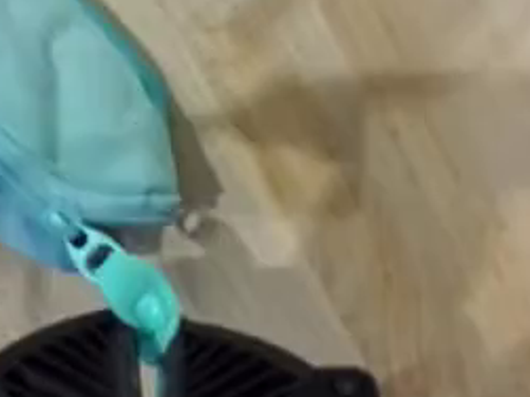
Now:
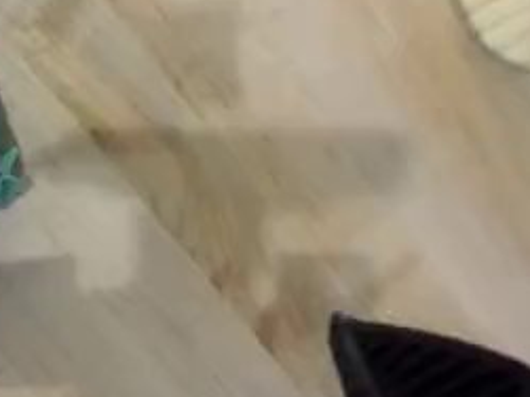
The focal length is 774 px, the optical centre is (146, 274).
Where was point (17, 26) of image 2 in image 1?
[202, 26]
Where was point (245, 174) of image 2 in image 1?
[459, 265]
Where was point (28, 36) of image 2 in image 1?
[213, 41]
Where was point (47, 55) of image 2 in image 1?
[231, 69]
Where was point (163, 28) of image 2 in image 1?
[391, 56]
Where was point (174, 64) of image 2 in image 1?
[395, 106]
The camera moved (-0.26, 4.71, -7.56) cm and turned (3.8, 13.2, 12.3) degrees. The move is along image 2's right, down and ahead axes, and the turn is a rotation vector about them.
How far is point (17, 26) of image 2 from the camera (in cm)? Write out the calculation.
In image 1: (202, 26)
Lens distortion: small
Corrected for the turn = (202, 26) rotated by (-3.8, -13.2, -12.3) degrees = (-25, 91)
Disparity in y = 91 − 26 = 65 px
Pixels from centre = 91 − 274 = -183 px
Depth = (focal length × move down − pixels from centre × move ahead) ÷ disparity = (774 × 4.71 − (-183) × (-7.56)) ÷ 65 = (3645.54 − 1383.48) ÷ 65 = 2262.06 ÷ 65 = 34.8 cm
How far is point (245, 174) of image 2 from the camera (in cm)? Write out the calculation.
In image 1: (459, 265)
Lens distortion: small
Corrected for the turn = (459, 265) rotated by (-3.8, -13.2, -12.3) degrees = (264, 271)
Disparity in y = 271 − 174 = 97 px
Pixels from centre = 271 − 274 = -3 px
Depth = (focal length × move down − pixels from centre × move ahead) ÷ disparity = (774 × 4.71 − (-3) × (-7.56)) ÷ 97 = (3645.54 − 22.68) ÷ 97 = 3622.86 ÷ 97 = 37.3 cm
